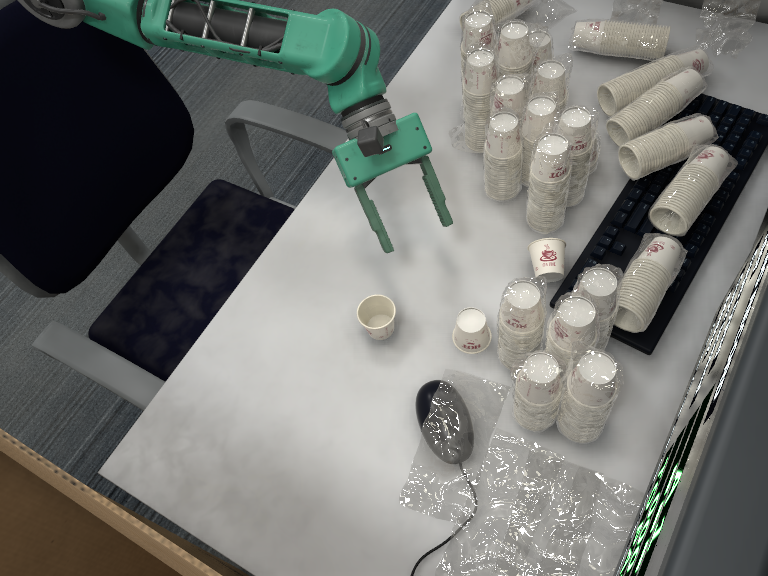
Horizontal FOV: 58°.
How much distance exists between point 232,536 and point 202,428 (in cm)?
14.8

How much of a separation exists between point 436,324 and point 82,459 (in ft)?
3.920

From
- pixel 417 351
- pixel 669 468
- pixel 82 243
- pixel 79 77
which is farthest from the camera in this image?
pixel 82 243

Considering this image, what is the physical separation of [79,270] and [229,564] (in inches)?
26.31

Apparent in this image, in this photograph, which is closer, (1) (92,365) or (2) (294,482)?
(2) (294,482)

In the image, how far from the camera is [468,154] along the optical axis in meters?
1.080

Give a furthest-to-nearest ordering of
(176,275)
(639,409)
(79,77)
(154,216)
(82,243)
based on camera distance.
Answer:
1. (154,216)
2. (176,275)
3. (82,243)
4. (79,77)
5. (639,409)

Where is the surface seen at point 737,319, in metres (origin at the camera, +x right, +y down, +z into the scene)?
(0.183, 0.016, 0.358)

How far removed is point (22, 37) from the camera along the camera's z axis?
1045 millimetres

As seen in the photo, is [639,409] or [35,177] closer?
[639,409]

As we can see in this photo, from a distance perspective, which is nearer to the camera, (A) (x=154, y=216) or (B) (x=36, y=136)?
(B) (x=36, y=136)

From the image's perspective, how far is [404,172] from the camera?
107.8cm

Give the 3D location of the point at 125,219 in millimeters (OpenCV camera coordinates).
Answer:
(-490, -130, 1307)

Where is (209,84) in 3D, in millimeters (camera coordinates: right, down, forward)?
(-601, -701, 2376)

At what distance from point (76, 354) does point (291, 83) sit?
1.489 meters

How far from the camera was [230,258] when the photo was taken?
136.9 centimetres

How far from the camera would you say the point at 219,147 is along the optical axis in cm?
221.3

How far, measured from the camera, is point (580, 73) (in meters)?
1.138

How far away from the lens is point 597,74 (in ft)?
3.715

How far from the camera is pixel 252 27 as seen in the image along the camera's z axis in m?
0.838

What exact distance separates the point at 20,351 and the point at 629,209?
5.479 feet

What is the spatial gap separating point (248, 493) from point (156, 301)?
0.607 m

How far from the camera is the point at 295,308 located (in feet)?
3.201
